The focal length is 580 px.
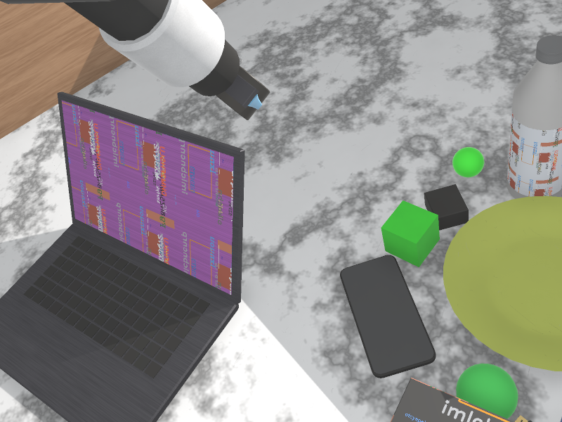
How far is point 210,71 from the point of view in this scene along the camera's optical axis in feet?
1.347

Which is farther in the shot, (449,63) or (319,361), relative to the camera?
(449,63)

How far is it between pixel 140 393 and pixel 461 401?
1.182 ft

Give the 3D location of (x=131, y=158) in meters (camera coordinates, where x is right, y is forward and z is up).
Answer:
(-0.193, 0.752, 0.067)

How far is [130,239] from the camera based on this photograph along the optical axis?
81.2cm

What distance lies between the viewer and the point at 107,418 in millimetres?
665

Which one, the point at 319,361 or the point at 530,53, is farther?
the point at 530,53

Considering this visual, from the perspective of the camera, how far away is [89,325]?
2.482 feet

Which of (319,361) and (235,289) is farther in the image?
(235,289)

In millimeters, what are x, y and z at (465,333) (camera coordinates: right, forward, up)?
(202, 639, -134)

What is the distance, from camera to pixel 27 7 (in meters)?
1.012

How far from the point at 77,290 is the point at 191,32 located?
0.528 metres

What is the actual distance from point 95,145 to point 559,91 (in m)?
0.569

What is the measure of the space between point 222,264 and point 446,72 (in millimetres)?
484

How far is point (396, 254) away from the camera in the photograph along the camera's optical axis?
0.721m

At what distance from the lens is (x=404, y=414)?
0.524 meters

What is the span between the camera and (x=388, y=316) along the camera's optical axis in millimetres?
665

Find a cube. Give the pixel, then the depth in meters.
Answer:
(411,233), 0.682 meters
